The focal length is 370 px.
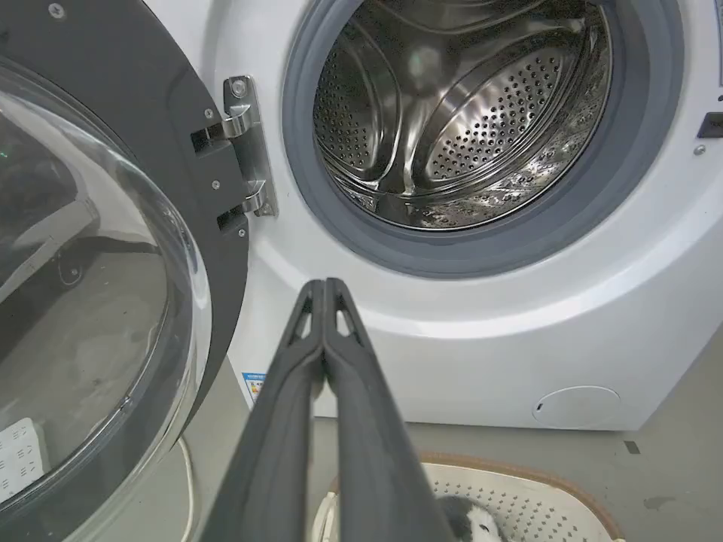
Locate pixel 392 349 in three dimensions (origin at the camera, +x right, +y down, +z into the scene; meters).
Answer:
(0.038, 0.103, 0.494)

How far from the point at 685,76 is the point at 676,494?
553 millimetres

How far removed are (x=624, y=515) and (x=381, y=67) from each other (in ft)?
2.501

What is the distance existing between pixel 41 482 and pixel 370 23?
0.707 m

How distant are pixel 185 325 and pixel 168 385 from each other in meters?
0.048

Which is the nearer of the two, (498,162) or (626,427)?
(626,427)

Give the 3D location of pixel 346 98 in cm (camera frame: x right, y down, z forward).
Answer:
(-2.9, -31.8, 67.0)

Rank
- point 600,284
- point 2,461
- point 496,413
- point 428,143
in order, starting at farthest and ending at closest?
point 428,143, point 496,413, point 600,284, point 2,461

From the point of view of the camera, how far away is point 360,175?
2.497 feet

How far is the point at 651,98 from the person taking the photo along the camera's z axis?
31.5 cm

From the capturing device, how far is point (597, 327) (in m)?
0.450

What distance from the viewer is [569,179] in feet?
1.382

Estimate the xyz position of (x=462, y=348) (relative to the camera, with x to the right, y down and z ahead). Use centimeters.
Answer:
(12.4, 9.7, 48.4)

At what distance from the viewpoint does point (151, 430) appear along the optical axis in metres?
0.244

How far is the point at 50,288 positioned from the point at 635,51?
1.603 feet

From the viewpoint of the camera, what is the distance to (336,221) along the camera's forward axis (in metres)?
0.402

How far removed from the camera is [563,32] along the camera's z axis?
597 mm

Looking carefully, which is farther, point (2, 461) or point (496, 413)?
point (496, 413)

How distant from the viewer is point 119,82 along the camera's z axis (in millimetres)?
214

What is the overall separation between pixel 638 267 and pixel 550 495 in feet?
0.867

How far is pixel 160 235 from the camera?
204 millimetres

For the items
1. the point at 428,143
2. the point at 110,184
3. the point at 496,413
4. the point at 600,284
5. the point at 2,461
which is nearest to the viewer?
the point at 110,184

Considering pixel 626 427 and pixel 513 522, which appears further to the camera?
pixel 626 427
